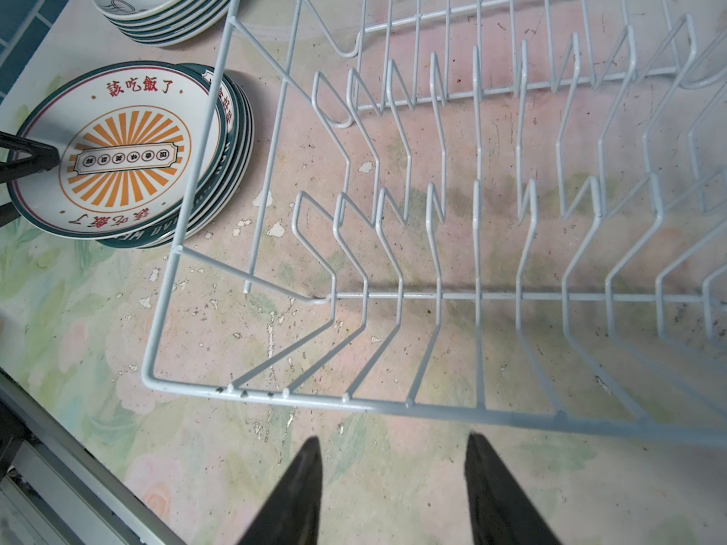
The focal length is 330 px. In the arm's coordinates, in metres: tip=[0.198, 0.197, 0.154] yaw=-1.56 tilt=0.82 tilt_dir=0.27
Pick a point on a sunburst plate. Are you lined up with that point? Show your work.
Sunburst plate: pixel (127, 157)
Where the gripper would land, going straight down: (443, 410)
Offset right in the picture ≈ -0.291 m
Offset up in the picture ≈ 0.215 m
Picture right, in the arm's axes = (cos(yaw), sin(yaw)) = (cos(-1.56), sin(-1.56)) = (0.011, -1.000)
Picture up, in the arm's axes = (-sin(yaw), cos(yaw)) = (1.000, 0.011)
Move = offset right × picture right + offset up × picture up = -0.291 × (0.011, -1.000) + 0.215 × (1.000, 0.011) = (0.212, 0.293) m
Goal = tip + move = (0.198, 0.197) + (0.212, 0.293) = (0.410, 0.490) m
Length of the move = √(0.212² + 0.293²) = 0.362 m
Lined up (within 0.02 m)? 0.362 ≥ 0.02, so no
